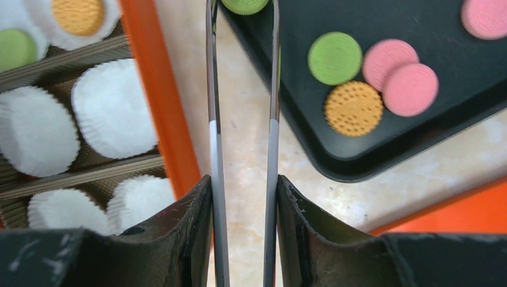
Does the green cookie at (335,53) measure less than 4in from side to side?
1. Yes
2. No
1.

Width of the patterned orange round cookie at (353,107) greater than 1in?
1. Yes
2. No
1.

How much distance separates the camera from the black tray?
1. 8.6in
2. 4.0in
1.

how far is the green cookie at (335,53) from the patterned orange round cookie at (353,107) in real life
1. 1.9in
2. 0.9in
1.

